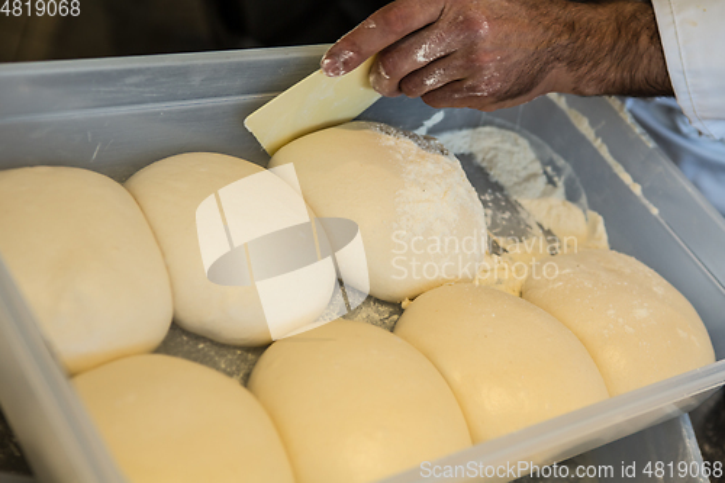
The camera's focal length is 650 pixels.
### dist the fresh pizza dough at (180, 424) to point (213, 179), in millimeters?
158 millimeters

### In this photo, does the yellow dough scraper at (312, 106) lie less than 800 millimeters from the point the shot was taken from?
Yes

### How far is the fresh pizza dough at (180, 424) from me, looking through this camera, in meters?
0.316 meters

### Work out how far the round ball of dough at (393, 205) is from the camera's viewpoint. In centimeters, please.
44.1 centimeters

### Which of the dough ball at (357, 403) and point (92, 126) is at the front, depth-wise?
The dough ball at (357, 403)

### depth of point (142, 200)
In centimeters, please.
39.6 centimeters

